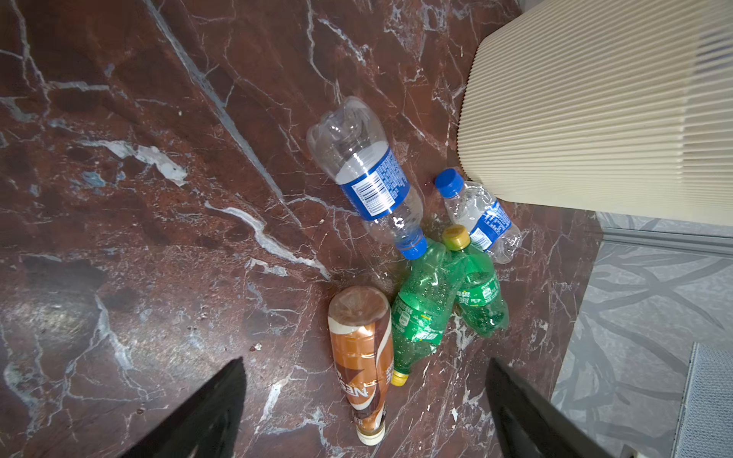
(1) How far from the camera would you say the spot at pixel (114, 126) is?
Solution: The depth is 16.5 cm.
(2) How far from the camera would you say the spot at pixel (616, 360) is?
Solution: The depth is 64.4 cm.
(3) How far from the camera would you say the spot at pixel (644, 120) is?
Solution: The depth is 19.6 cm.
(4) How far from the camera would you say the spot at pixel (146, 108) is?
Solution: The depth is 17.3 cm.
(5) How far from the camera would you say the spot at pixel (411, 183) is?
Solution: The depth is 31.1 cm.
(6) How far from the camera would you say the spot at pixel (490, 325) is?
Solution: The depth is 34.4 cm.
